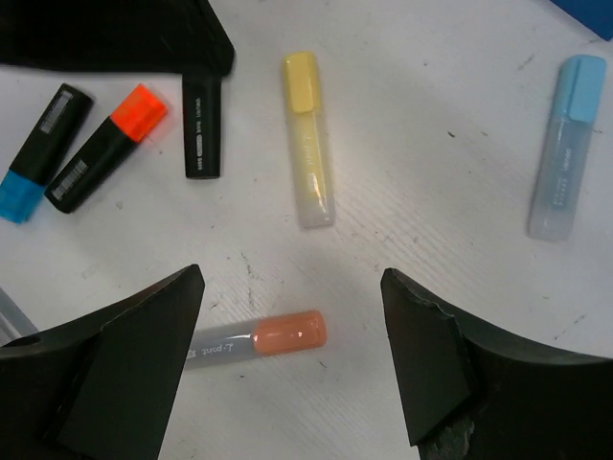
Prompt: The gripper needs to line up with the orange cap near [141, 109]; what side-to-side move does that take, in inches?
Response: Measured left/right from the fingertips, the orange cap near [141, 109] sits 4 inches left.

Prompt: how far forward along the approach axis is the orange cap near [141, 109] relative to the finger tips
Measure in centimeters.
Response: The approach-axis offset between the TCP and the orange cap near [141, 109] is 15 centimeters.

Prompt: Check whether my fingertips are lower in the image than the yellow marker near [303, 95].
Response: Yes.

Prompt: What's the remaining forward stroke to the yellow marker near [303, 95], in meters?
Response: Along the tool axis, the yellow marker near [303, 95] sits beyond the tool tip by 0.14 meters.

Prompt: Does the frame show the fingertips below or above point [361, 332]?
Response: In the frame, the fingertips are above point [361, 332].

